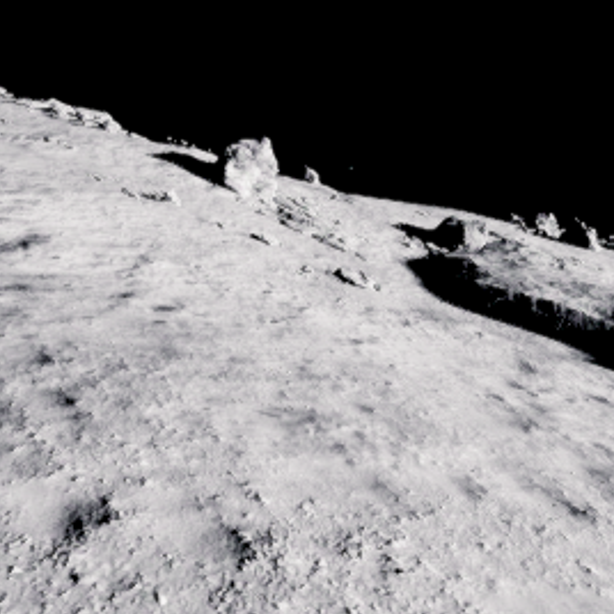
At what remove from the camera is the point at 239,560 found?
5389 mm

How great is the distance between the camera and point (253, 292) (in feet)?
62.1

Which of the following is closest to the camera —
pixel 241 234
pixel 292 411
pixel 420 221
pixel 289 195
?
pixel 292 411

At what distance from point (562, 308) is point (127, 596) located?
2641 centimetres

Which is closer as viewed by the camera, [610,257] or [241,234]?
[241,234]

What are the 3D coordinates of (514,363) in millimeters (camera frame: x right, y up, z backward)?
(4990, -1144, -19314)

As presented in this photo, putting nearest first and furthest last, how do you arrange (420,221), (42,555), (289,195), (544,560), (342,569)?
(42,555) < (342,569) < (544,560) < (289,195) < (420,221)

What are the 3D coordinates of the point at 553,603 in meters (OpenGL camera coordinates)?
(1.71, -1.99, -6.03)

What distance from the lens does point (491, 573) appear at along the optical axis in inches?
246

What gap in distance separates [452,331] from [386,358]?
27.9 ft

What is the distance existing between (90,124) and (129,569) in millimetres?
40333

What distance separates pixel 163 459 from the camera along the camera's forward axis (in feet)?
22.2

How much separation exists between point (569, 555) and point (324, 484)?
2087 millimetres

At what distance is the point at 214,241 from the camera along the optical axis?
82.4ft

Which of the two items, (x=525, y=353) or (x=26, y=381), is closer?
(x=26, y=381)

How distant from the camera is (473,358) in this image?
1794 centimetres

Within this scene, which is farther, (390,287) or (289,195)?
(289,195)

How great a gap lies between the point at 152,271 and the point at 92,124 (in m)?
27.4

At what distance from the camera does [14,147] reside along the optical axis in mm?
31354

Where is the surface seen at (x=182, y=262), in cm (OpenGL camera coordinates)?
(-349, 132, -2034)

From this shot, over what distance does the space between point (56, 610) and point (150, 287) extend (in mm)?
11716

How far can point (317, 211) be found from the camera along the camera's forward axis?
127 ft

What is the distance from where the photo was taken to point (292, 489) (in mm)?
6861
